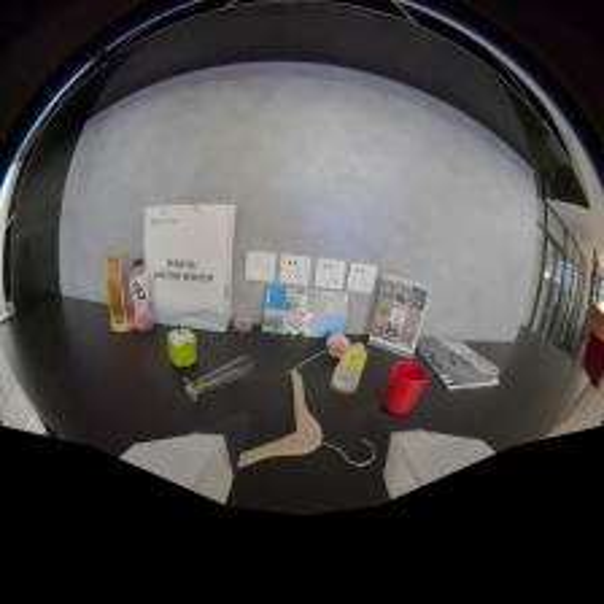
Let me know whether the spot at pixel 103,311 is farther from the camera than 40 cm.
Yes.
How much is the distance from the spot at pixel 265,502 to the spot at pixel 287,222?
Roughly 64.5 cm.
depth of the spot at pixel 413,149
Roughly 56.9 cm.
Can you see whether the spot at pixel 287,222 or the spot at pixel 149,435 is farther from the camera?
The spot at pixel 287,222.
